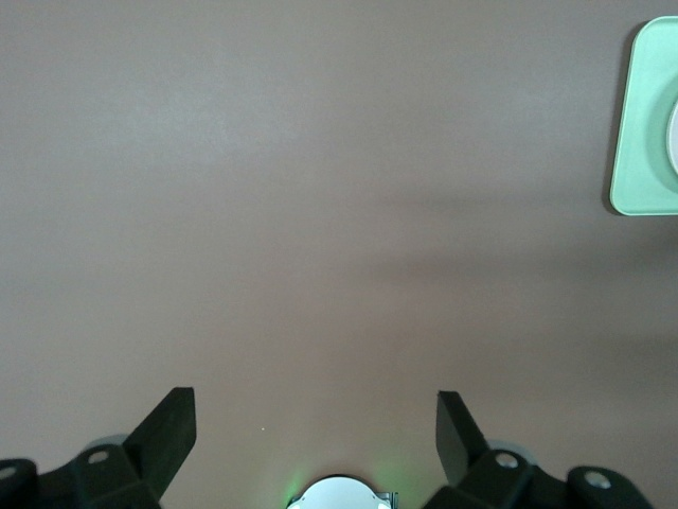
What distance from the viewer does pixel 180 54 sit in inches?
21.85

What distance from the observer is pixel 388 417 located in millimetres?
694

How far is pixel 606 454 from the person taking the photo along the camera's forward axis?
0.716m

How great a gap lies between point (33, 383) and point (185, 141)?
0.479 m

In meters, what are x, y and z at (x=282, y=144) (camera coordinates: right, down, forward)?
(-0.086, -0.163, 0.586)

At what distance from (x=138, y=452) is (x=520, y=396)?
69.7 cm

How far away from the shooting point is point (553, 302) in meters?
0.648

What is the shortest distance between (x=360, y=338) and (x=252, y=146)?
33.6 cm

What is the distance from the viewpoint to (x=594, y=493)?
0.091 m

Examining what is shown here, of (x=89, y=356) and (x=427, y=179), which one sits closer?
(x=427, y=179)

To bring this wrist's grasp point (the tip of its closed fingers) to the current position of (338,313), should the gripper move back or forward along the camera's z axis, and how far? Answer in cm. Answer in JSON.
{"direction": "forward", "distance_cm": 48.4}

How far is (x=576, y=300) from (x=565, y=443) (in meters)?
0.264

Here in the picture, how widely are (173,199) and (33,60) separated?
0.255 m

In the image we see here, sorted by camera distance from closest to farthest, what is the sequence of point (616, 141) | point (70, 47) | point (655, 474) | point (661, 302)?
point (70, 47) → point (616, 141) → point (661, 302) → point (655, 474)

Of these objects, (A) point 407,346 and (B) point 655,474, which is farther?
(B) point 655,474

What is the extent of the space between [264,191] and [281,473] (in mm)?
492

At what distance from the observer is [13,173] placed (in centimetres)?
59.0

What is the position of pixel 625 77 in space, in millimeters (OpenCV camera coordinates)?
(396, -253, 569)

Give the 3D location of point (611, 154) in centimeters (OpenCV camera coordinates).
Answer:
(39.3, -15.3, 59.4)

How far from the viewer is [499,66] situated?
1.848ft

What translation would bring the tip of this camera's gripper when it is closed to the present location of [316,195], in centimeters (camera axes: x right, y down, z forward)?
(-2.8, -15.5, 43.9)

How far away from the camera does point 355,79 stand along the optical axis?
0.565 m

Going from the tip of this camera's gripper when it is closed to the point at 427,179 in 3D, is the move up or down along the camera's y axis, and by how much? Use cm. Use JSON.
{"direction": "up", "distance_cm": 17.8}

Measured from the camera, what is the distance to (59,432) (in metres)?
0.694

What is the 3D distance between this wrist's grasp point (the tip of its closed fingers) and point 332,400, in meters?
0.550

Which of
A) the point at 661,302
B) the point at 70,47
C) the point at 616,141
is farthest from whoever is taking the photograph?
the point at 661,302

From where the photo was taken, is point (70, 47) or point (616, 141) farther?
point (616, 141)
